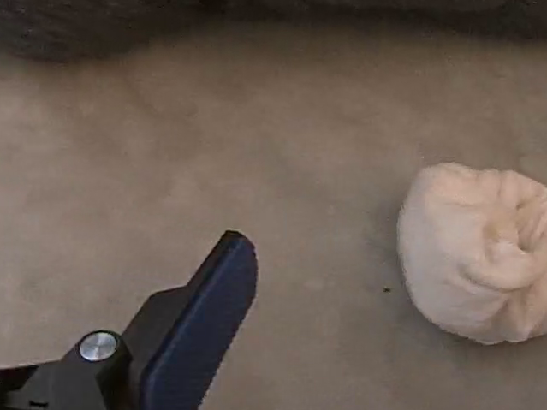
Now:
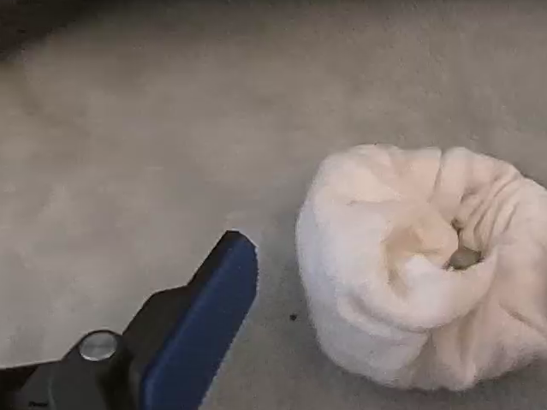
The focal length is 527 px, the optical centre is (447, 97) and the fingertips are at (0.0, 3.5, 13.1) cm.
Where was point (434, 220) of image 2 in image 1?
[507, 219]
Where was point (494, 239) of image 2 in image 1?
[535, 239]
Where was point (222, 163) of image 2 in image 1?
[318, 167]
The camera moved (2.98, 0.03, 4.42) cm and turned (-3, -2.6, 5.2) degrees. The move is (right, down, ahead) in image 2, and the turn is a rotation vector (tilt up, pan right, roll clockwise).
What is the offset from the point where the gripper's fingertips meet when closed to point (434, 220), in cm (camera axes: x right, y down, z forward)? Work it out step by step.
Same point in image 1: (507, 219)
Lens distortion: small
Without the rotation = (507, 219) rotated by (3, 2.6, -5.2) degrees = (540, 184)
Shift in x = 540 - 434 = 106 px
Pixels from centre = 540 - 447 = 93 px
Depth = (focal length × move right - pixels from centre × move ahead) / shift = (527 × 2.98 - 93 × 4.42) / 106 = (1570.46 - 411.06) / 106 = 1159.4 / 106 = 10.9 cm
Right of the camera = (x - centre x) × depth / focal length = (434 - 447) × 10.9 / 527 = -0.3 cm
Down from the camera = (y - centre y) × depth / focal length = (220 - 97) × 10.9 / 527 = 2.5 cm
Offset = (right, down, depth) - fingertips = (-0.3, 2.5, 10.9) - (0.0, 3.5, 13.1) = (-0.3, -1.0, -2.2) cm
If I closed now, would that point be between the fingertips? maybe
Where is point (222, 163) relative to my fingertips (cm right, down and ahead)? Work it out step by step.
Same point in image 1: (318, 167)
Lens distortion: too large to triangulate
Depth by eye ≈ 13.4 cm
Right of the camera ≈ -6.2 cm
Down from the camera ≈ 1.8 cm
Offset = (right, down, depth) - fingertips = (-6.2, 1.8, 13.4) - (0.0, 3.5, 13.1) = (-6.2, -1.7, 0.3) cm
If I closed now, would that point be between the fingertips? no
